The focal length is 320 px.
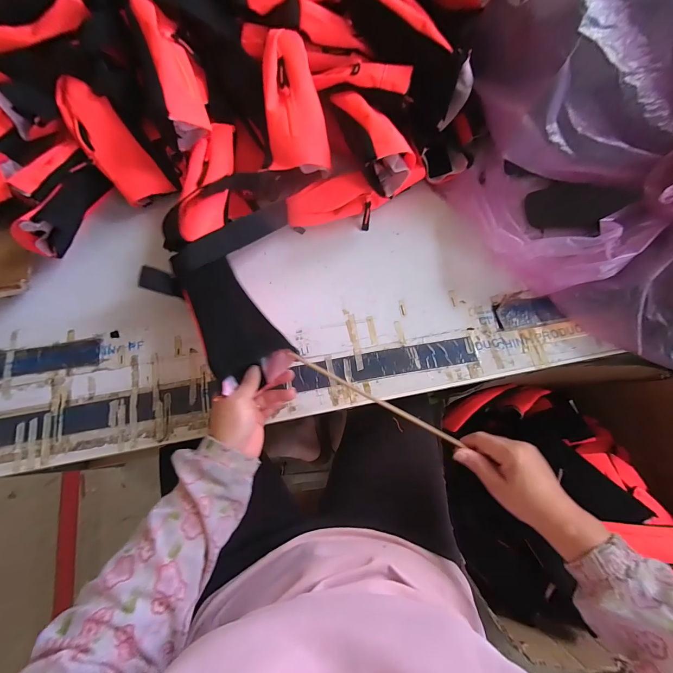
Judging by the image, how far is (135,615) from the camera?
269 millimetres

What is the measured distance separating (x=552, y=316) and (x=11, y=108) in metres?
0.88

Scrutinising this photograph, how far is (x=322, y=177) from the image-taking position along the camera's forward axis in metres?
0.51

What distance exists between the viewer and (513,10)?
459 millimetres

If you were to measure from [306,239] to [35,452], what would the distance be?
484 mm

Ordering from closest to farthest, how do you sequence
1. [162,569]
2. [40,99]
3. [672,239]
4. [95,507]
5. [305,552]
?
[162,569], [305,552], [672,239], [40,99], [95,507]

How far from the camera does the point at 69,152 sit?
1.602 ft

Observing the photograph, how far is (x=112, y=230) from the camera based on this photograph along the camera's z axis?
0.52m

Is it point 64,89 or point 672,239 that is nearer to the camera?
point 672,239

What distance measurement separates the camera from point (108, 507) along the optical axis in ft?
3.43

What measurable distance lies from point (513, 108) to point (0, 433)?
33.37 inches

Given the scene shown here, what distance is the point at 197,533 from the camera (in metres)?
0.32

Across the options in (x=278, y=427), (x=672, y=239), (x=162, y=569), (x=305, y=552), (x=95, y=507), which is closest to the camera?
(x=162, y=569)

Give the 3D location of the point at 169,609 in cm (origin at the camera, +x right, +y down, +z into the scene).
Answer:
(-15.1, 24.6, 28.9)

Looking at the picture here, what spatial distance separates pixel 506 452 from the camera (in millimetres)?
364

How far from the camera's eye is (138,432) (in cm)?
43.8

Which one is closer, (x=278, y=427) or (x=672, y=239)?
(x=672, y=239)

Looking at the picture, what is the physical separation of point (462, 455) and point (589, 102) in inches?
19.99

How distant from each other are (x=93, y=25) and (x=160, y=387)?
54.2 cm

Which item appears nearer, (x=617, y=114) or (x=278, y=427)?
(x=617, y=114)

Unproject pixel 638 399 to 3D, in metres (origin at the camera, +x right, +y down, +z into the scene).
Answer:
(0.812, 0.170, 0.862)

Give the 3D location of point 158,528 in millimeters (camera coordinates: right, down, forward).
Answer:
(-170, 184, 306)

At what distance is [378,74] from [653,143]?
40.2 cm
